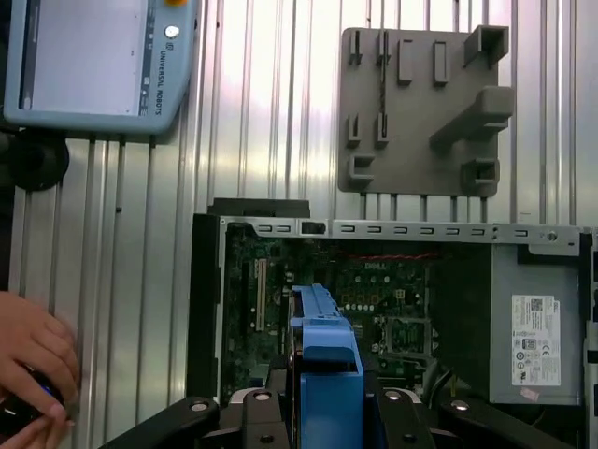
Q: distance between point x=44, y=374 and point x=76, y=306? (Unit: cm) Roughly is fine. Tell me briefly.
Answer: Point x=44, y=374 and point x=76, y=306 are 9 cm apart.
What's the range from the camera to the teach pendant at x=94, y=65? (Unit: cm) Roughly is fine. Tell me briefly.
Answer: The estimated depth of the teach pendant at x=94, y=65 from the camera is 46 cm.
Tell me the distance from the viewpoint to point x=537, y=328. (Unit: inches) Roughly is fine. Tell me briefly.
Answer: The z-distance from the camera to point x=537, y=328 is 13 in.
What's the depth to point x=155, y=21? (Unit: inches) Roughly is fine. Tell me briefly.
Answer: The z-distance from the camera to point x=155, y=21 is 18 in.
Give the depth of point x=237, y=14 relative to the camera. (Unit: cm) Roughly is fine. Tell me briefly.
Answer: Point x=237, y=14 has a depth from the camera of 50 cm.
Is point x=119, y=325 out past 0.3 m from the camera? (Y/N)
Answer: Y.
